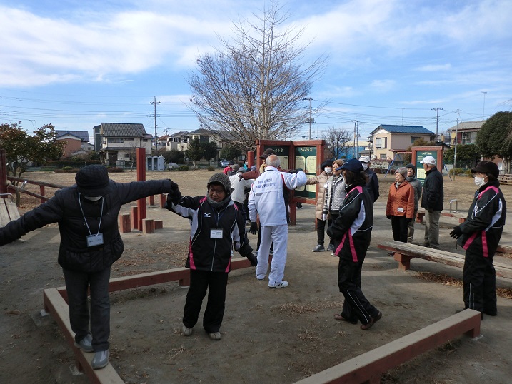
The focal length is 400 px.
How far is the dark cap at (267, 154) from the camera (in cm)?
580.0
